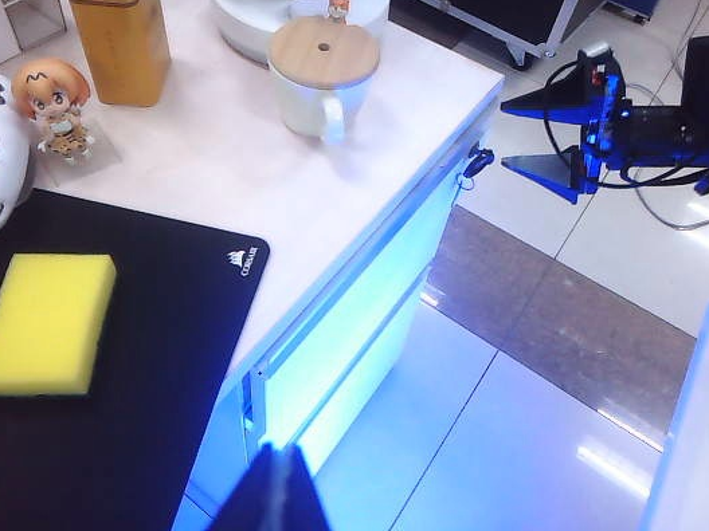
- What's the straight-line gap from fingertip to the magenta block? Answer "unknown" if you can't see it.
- unknown
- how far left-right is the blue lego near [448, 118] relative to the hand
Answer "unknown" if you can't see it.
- unknown
